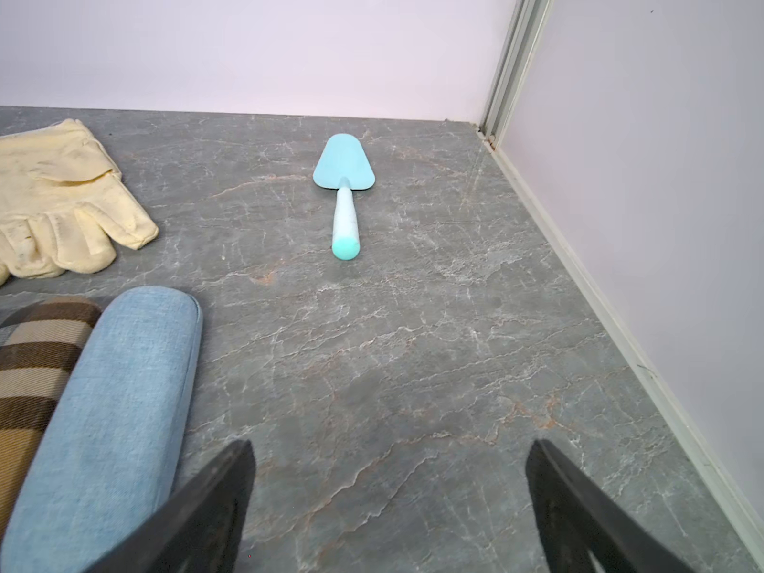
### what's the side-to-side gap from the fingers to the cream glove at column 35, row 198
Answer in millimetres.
358 millimetres to the left.

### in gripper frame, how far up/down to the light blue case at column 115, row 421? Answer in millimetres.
64 millimetres down.

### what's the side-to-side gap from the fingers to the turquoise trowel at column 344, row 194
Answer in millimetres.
50 millimetres to the left.

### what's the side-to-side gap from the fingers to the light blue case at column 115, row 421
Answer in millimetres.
158 millimetres to the left.

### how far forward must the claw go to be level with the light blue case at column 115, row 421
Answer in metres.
0.068 metres.

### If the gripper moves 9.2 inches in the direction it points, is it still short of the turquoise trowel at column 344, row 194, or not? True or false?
True.

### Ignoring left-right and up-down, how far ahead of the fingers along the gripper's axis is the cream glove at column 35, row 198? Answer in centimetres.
25.8 centimetres.

